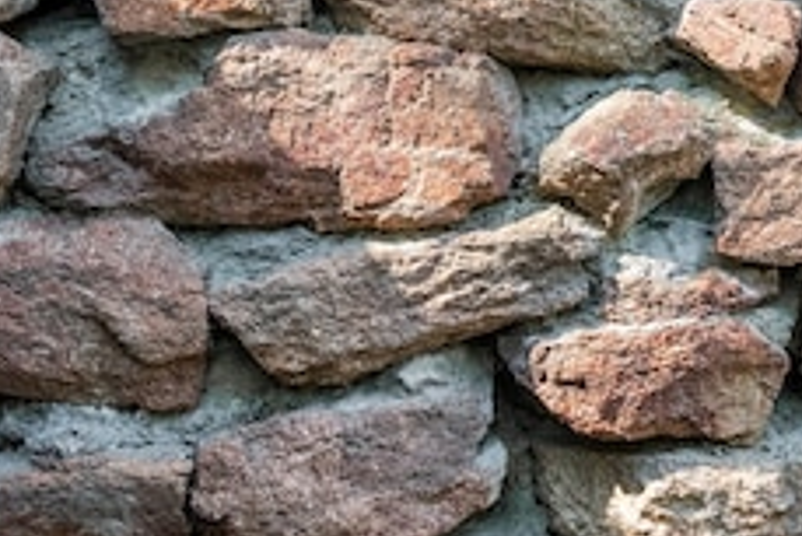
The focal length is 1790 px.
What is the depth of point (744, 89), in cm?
134.7
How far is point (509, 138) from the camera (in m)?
1.31
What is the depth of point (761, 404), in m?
1.31
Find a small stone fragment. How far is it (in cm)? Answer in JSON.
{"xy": [306, 141], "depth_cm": 128.5}
